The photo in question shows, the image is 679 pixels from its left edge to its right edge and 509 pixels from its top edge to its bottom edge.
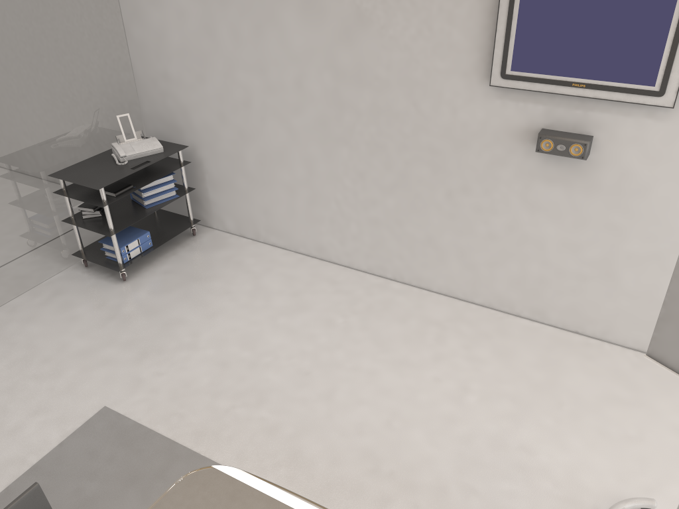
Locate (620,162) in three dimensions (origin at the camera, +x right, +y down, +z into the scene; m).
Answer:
(1.66, -0.55, 3.48)

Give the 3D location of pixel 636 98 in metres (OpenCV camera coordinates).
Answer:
(1.63, -0.86, 3.23)

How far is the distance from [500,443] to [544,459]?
9.7 inches

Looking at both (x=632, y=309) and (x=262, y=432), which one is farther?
(x=632, y=309)

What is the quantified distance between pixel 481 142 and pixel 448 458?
199cm

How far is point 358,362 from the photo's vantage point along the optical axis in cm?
393

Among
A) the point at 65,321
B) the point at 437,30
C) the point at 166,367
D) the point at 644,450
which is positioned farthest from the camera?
the point at 65,321

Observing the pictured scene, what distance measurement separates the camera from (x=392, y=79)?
3955 millimetres

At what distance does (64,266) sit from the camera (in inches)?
196

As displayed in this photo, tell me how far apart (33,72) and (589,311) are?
4.34 meters

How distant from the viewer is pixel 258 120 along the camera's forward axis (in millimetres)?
4696

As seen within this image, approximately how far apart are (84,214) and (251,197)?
1364 mm

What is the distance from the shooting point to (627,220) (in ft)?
11.8

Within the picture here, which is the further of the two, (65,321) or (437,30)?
(65,321)

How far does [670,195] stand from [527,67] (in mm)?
1115

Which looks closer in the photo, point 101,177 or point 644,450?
point 644,450

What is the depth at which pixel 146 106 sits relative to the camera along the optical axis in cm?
526

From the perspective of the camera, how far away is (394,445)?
3.34 metres

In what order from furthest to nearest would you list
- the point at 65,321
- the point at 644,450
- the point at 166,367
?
the point at 65,321, the point at 166,367, the point at 644,450

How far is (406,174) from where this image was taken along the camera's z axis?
13.9ft

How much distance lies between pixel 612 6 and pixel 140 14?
3.55 metres

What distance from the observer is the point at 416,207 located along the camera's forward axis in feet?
14.2

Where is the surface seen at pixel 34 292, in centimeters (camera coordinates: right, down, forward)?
(-244, 31, 472)
